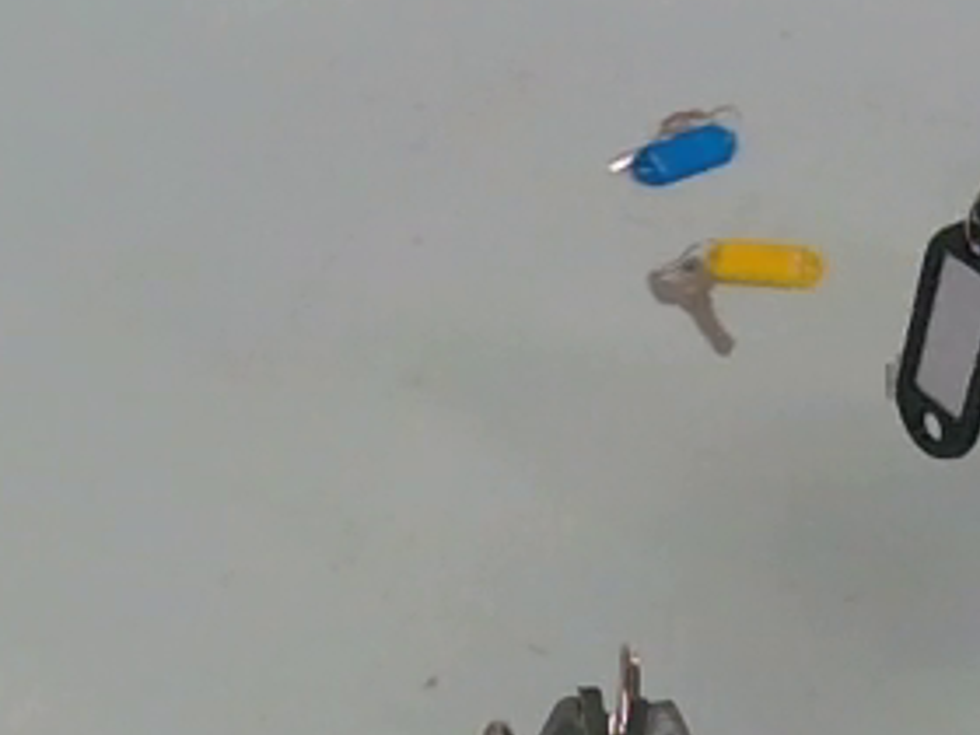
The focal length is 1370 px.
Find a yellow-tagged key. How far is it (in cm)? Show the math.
Pixel: (743, 267)
Edges: (704, 260), (823, 267)
Apparent size = √((823 - 704)² + (267 - 260)²) = 119 px
Physical size ≈ 4.9 cm
Depth = focal length × physical size / apparent size = 1370 × 4.9 / 119 = 56.4 cm
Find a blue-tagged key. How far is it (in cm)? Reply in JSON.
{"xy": [680, 152], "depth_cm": 59.8}
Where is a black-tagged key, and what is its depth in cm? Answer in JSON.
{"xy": [953, 337], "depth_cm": 25.6}
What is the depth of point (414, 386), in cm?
53.3
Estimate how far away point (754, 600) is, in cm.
47.2
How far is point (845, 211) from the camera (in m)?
0.577
